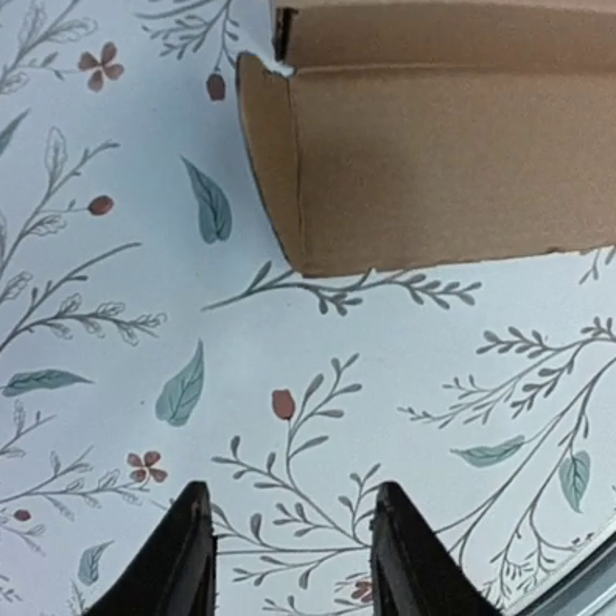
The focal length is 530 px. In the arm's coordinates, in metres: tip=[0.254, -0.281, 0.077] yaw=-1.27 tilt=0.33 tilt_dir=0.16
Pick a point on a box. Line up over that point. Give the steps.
Box: pixel (540, 59)
Spot straight below the gripper: (284, 376)
Error right in the picture ≈ 0.073 m
Error up in the picture ≈ 0.097 m
Picture right, in the arm's axes = (cos(yaw), sin(yaw)) = (cos(-1.27), sin(-1.27)) = (0.296, -0.955)
Picture up, in the arm's axes = (-sin(yaw), cos(yaw)) = (0.955, 0.296)
Move = error right × picture right + error up × picture up = 0.073 × (0.296, -0.955) + 0.097 × (0.955, 0.296) = (0.114, -0.041) m
Target = tip + move = (0.254, -0.281) + (0.114, -0.041) = (0.368, -0.322) m
Length of the move = √(0.114² + (-0.041)²) = 0.121 m
Already lined up (within 0.02 m)? 0.121 ≥ 0.02, so no
